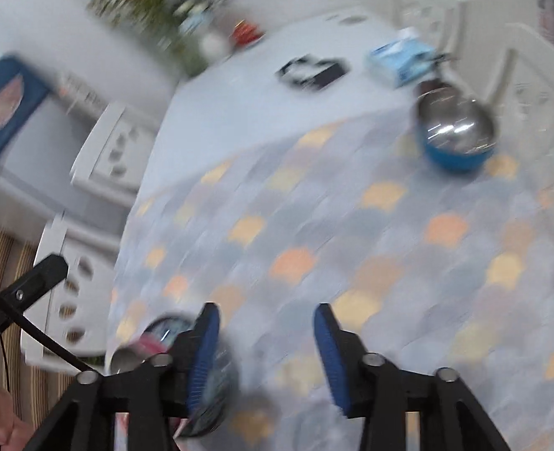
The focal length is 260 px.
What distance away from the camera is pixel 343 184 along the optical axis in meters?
0.334

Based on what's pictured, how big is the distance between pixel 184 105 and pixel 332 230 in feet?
2.171

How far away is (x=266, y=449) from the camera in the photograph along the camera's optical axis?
0.211 metres

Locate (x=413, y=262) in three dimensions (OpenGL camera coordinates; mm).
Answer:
(151, -38, -254)

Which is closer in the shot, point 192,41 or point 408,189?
point 408,189

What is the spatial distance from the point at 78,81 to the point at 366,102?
3.161ft

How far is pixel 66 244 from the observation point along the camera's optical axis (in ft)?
1.540

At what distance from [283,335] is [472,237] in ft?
0.815

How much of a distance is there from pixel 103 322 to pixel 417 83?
2.801 ft

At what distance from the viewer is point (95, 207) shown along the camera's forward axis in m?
0.970

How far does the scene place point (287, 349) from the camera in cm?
26.6

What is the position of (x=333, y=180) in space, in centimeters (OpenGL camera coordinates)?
(7.7, 6.2, -34.5)

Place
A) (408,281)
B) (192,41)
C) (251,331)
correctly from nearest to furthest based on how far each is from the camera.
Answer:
(408,281) → (251,331) → (192,41)

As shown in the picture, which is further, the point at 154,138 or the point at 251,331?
the point at 154,138

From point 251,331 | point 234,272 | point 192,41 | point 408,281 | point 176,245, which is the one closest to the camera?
point 408,281

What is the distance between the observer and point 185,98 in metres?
0.743

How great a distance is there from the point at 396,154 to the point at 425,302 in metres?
0.200

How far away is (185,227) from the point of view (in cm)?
42.2

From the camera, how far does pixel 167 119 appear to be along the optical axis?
723 mm

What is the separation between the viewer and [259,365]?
268mm

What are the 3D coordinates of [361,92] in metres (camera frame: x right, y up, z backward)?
(0.163, 0.254, -0.425)

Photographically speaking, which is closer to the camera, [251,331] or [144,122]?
[251,331]

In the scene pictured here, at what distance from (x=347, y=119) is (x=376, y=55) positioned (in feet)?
0.563
